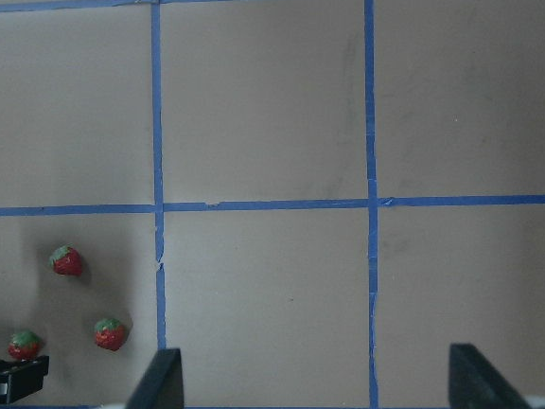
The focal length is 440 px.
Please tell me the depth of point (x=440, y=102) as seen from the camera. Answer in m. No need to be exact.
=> 0.49 meters
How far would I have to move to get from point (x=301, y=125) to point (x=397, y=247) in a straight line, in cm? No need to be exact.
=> 18 centimeters
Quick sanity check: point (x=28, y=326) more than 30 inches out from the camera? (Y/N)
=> N
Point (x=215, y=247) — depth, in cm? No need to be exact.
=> 51 centimeters
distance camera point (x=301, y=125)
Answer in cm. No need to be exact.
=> 50 centimeters
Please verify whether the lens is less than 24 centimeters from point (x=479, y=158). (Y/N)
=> N
